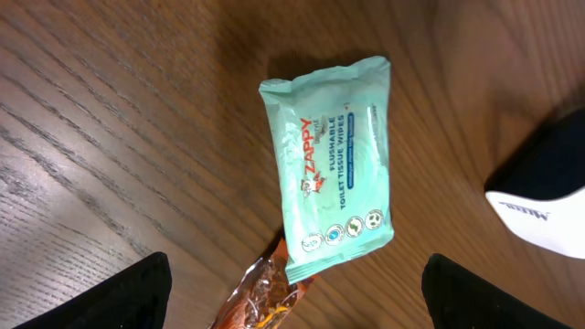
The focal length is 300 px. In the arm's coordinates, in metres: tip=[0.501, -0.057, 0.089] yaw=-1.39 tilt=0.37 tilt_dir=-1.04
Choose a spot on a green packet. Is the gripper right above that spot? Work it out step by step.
Green packet: pixel (325, 106)
Going straight down, the gripper lands at: (238, 173)
Gap right in the picture ≈ 0.043 m
Gap up in the picture ≈ 0.042 m
Picture right, in the arm's axes = (cos(yaw), sin(yaw)) = (cos(-1.39), sin(-1.39)) = (0.180, -0.984)
Picture up, in the arm's axes = (-sin(yaw), cos(yaw)) = (0.984, 0.180)
Move = gap right * picture right + gap up * picture up = 0.043 * (0.180, -0.984) + 0.042 * (0.984, 0.180) = (0.049, -0.035) m
Target = tip + move = (0.501, -0.057) + (0.049, -0.035) = (0.550, -0.092) m
Distance to move = sqrt(0.049^2 + (-0.035)^2) = 0.060 m
Lined up (within 0.02 m)? 0.060 >= 0.02, so no
